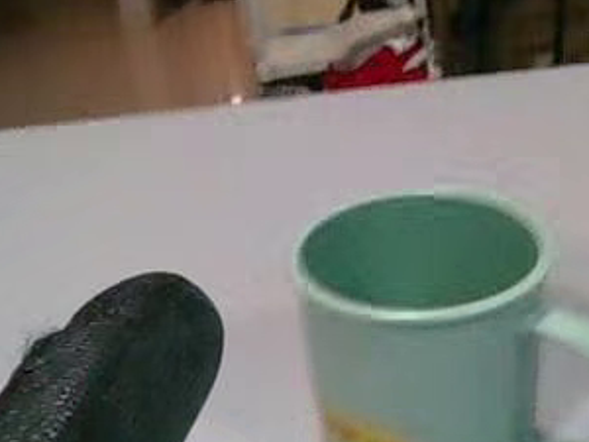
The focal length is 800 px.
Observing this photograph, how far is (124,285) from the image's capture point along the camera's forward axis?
0.09 metres

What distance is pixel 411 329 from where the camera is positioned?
0.22m

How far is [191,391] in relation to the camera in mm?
94

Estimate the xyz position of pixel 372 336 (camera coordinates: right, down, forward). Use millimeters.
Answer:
(22, 33, 228)

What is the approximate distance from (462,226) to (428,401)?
0.08 meters

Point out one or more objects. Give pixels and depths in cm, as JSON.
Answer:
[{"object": "mug", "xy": [430, 340], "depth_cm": 22.4}]

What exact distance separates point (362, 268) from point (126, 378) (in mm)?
223

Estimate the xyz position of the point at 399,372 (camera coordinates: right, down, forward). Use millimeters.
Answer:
(30, 44, 229)

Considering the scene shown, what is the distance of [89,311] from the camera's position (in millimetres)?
87

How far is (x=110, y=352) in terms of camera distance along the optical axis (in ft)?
0.25

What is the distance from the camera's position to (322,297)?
237mm

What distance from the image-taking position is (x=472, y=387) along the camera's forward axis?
231 mm

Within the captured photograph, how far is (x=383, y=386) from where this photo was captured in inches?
9.18
